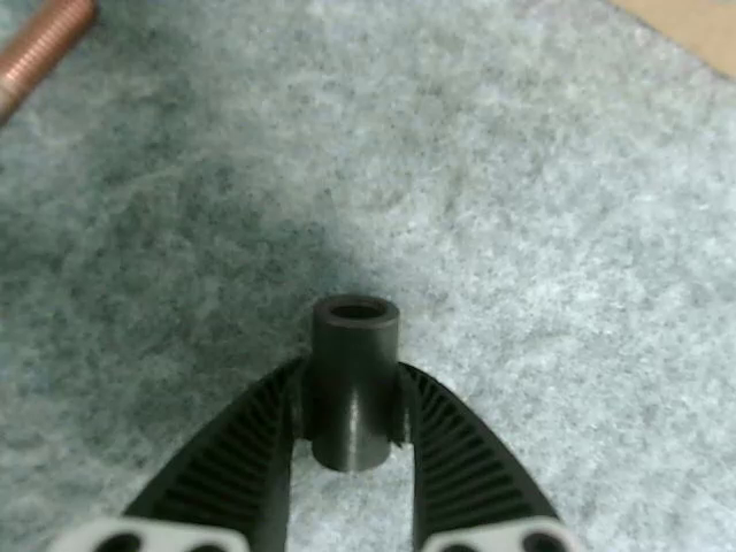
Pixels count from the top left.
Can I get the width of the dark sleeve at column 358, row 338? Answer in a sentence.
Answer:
I'd say 0.022 metres.
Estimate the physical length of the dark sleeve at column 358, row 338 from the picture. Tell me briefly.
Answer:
Somewhere around 0.037 metres.
